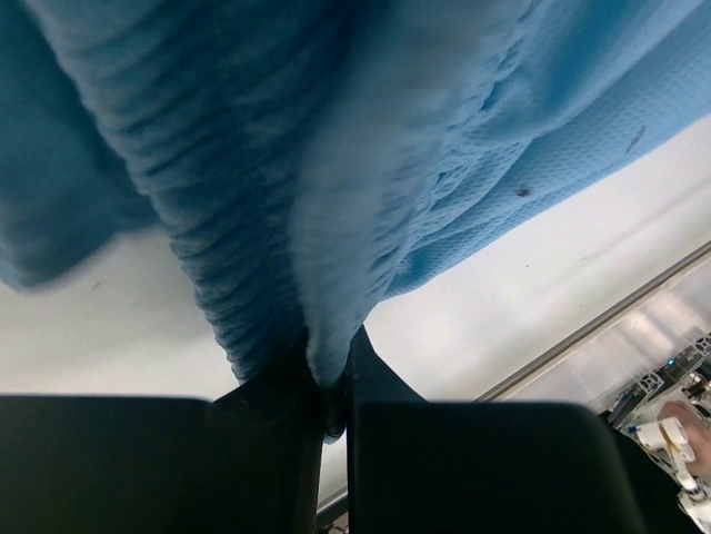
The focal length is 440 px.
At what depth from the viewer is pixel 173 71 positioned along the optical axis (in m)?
0.069

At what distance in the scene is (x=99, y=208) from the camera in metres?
0.090

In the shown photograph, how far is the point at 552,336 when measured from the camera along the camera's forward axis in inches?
13.47

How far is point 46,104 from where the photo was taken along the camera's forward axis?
70 millimetres

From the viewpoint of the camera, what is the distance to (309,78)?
8.0 centimetres

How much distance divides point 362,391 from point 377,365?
0.016 meters

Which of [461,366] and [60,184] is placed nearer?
[60,184]

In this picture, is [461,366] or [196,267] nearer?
[196,267]

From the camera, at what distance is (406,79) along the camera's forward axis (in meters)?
0.076

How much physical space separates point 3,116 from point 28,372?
3.34 inches

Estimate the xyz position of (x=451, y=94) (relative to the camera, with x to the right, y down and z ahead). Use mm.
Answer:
(18, -33, 82)

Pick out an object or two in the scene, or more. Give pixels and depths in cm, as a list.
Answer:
- gathered waistband (278,211): 9.5 cm

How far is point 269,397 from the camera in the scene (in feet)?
0.256

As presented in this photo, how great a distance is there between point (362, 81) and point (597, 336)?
0.368m

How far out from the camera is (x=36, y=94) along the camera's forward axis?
0.223ft

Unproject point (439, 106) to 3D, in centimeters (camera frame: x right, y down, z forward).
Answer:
(1.6, -3.1, 8.2)

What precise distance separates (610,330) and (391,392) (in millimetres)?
370

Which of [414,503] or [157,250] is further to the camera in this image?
[157,250]
